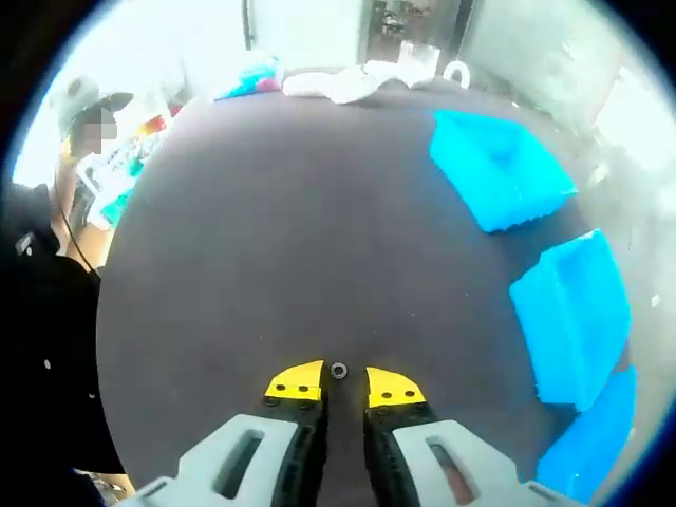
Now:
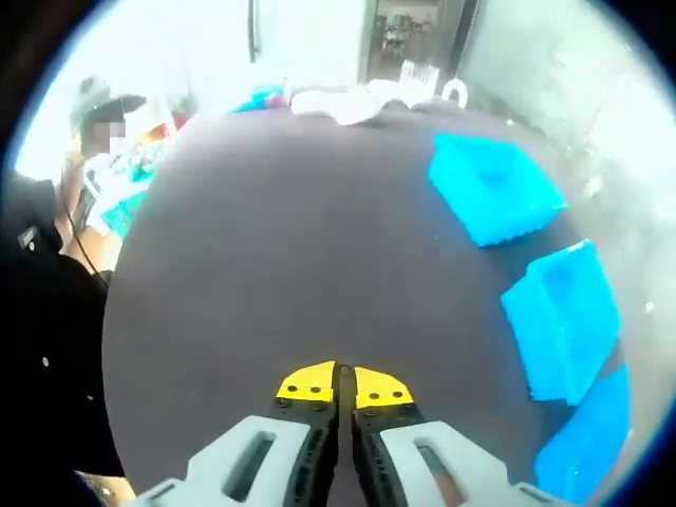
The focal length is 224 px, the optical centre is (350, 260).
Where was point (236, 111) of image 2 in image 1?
[225, 97]
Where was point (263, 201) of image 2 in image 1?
[253, 188]
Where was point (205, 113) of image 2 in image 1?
[197, 101]
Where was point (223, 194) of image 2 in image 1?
[212, 184]
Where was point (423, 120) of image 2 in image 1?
[423, 99]
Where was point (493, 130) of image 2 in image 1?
[498, 110]
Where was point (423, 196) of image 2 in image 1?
[424, 178]
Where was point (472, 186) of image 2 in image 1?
[478, 167]
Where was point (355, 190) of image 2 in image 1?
[351, 172]
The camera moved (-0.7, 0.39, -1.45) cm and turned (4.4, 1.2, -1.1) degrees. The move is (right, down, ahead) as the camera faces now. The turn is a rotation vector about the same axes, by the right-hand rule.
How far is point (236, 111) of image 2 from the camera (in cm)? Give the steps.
In image 1: (225, 97)
Lens distortion: too large to triangulate
Estimated depth ≈ 30.3 cm
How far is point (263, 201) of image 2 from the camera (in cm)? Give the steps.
In image 1: (253, 188)
Lens distortion: too large to triangulate
Estimated depth ≈ 19.9 cm
